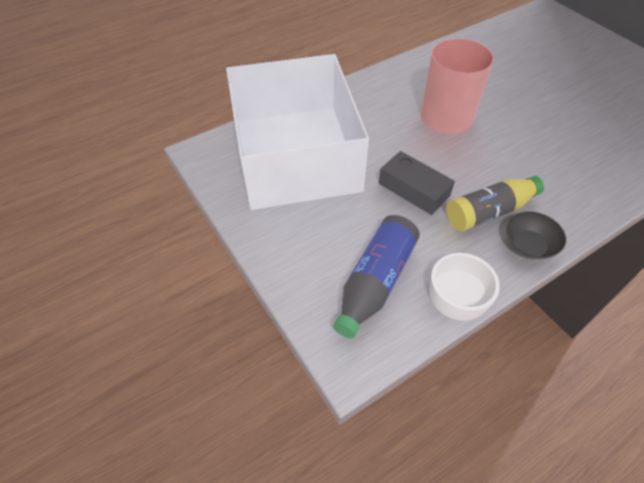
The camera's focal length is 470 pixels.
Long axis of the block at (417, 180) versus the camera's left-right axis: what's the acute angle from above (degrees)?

41

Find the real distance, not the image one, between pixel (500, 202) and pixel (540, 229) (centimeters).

8

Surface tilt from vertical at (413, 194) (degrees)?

1

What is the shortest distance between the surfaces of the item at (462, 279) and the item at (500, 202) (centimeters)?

5

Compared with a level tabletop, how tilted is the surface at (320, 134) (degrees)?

0

